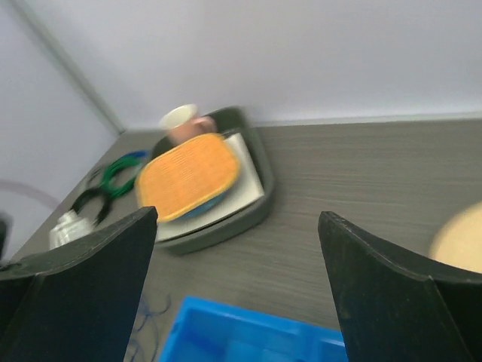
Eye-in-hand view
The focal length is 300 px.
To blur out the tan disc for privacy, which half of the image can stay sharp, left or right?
left
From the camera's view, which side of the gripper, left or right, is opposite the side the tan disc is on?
left
